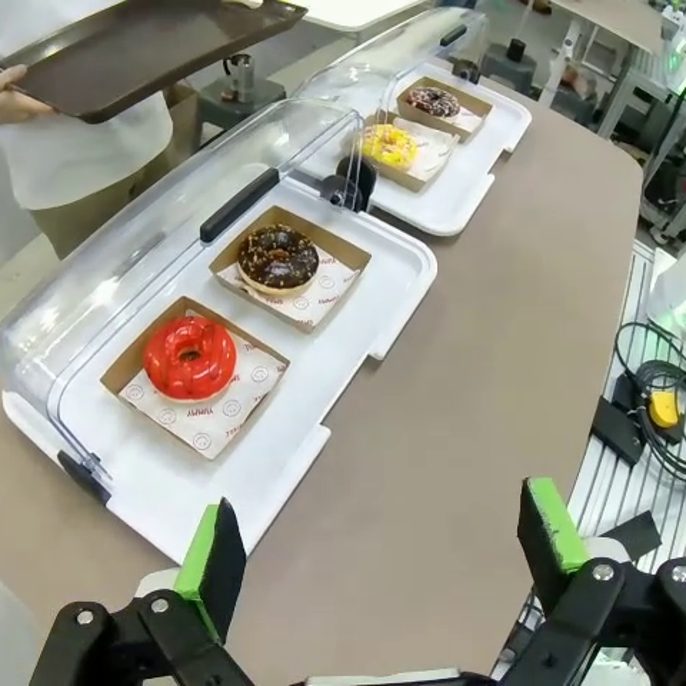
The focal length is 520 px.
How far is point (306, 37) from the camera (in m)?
2.66
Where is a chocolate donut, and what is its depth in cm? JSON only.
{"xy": [279, 260], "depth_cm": 57.5}
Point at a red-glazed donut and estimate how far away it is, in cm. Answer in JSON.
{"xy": [189, 356], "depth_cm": 49.9}
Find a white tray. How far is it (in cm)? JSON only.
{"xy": [160, 486], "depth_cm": 45.2}
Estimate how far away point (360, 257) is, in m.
0.60
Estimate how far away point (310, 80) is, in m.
0.58
